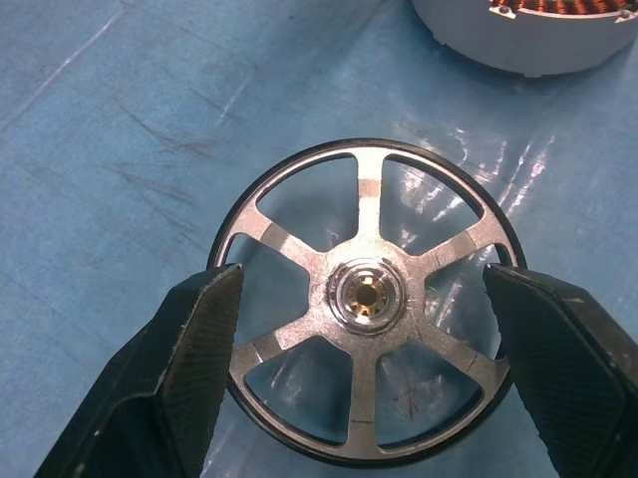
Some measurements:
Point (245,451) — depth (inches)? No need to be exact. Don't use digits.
four inches
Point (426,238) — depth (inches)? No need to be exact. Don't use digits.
five inches
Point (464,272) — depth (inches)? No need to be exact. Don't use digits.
five inches
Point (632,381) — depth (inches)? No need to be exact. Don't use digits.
two inches
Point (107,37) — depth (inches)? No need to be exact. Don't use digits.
seven inches
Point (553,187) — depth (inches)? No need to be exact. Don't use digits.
five inches
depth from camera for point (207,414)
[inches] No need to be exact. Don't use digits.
three inches
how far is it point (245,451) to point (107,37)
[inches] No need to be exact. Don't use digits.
seven inches
